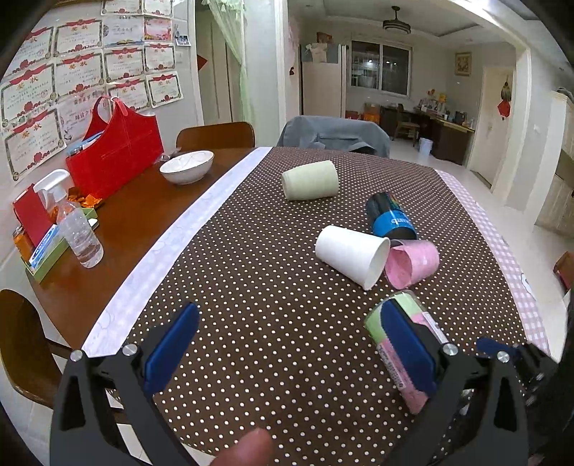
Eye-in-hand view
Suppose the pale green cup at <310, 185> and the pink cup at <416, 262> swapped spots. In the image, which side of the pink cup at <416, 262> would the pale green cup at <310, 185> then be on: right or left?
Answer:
right
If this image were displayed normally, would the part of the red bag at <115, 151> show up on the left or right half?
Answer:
left
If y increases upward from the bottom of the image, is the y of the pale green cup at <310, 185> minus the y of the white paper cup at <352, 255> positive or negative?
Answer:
positive
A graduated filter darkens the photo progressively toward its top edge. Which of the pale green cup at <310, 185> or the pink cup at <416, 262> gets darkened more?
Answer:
the pale green cup
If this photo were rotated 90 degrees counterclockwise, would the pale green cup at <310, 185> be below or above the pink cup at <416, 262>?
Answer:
below
